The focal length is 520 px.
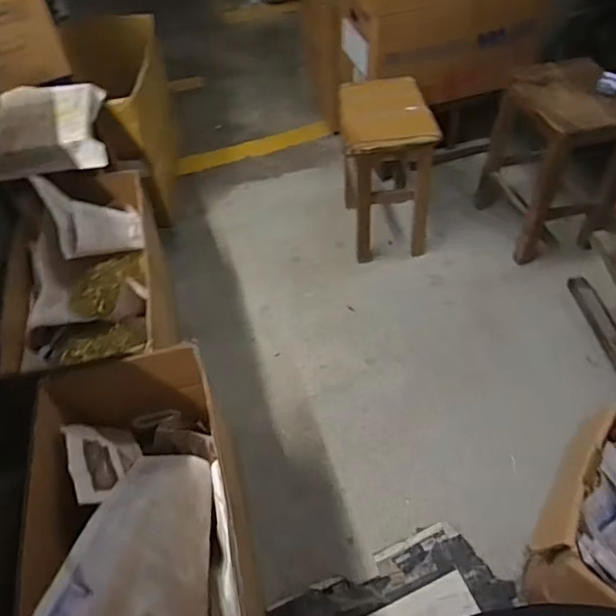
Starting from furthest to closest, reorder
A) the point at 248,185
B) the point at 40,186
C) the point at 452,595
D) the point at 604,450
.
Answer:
the point at 248,185, the point at 40,186, the point at 452,595, the point at 604,450

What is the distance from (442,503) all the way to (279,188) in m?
1.28

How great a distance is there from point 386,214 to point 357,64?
51.5 cm

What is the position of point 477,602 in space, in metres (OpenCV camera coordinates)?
(0.344, 0.597, 1.061)

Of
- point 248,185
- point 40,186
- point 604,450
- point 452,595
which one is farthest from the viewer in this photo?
point 248,185

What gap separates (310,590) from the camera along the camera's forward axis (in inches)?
42.71

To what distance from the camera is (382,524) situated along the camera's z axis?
1.19 m

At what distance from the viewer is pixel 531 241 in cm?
159.6

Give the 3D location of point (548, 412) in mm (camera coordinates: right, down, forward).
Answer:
(607, 264, 1321)

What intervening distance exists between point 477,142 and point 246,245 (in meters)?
1.02

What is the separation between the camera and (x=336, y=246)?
5.776 ft

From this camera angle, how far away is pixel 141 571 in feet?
2.71

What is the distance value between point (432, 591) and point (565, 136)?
3.505ft

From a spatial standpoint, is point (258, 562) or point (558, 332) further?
point (558, 332)

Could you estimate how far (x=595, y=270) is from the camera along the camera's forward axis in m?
1.71

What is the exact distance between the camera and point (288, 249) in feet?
5.81

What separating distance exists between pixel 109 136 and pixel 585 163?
1452 millimetres

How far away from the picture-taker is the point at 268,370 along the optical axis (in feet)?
4.90

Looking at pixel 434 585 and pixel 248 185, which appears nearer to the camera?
pixel 434 585

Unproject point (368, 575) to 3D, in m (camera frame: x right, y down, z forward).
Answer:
(0.129, 0.572, 1.118)

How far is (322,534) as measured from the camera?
116.1cm

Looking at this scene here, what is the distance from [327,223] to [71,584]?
1360 mm

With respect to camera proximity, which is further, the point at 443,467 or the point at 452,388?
the point at 452,388
